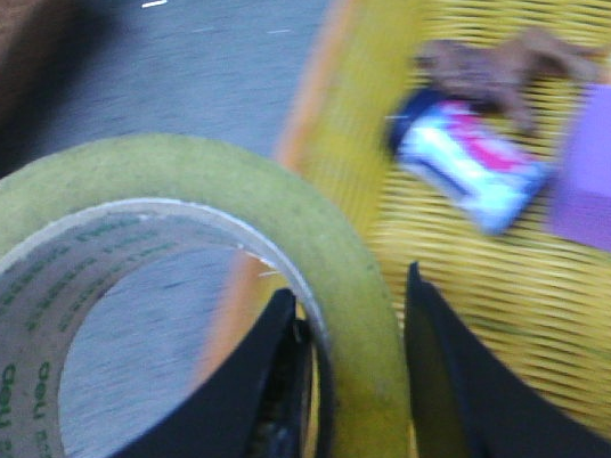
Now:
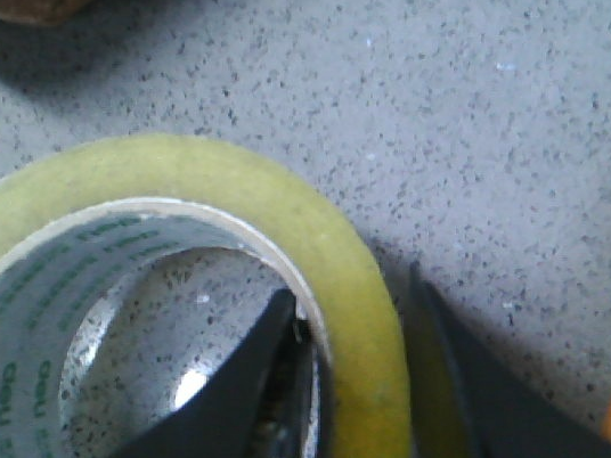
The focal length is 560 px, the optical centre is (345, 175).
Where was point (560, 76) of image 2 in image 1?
[198, 286]
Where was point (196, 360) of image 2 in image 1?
out of view
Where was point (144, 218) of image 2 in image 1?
moved
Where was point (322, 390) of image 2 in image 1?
moved
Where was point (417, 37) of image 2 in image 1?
hidden
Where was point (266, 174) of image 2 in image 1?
moved
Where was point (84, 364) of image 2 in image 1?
out of view
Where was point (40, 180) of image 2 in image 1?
moved
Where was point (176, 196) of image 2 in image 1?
moved
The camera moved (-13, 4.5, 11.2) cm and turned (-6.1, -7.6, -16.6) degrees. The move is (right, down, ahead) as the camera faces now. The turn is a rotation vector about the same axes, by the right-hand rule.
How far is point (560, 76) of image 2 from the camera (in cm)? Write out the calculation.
Match in image 1: (198, 286)
Lens distortion: small
Corrected for the turn = (198, 286) rotated by (6.1, 7.6, 16.6) degrees = (260, 190)
Shift in x = 260 - 560 = -300 px
Pixels from centre = 260 - 345 = -85 px
Depth = (focal length * move right - pixels from centre * move ahead) / shift = (560 * (-13) - (-85) * 11.2) / (-300) = (-7280 - (-952)) / (-300) = -6328 / (-300) = 21.1 cm
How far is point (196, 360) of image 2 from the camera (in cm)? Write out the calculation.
Match in image 1: out of view, so can't triangulate
Depth by eye: about 18.0 cm
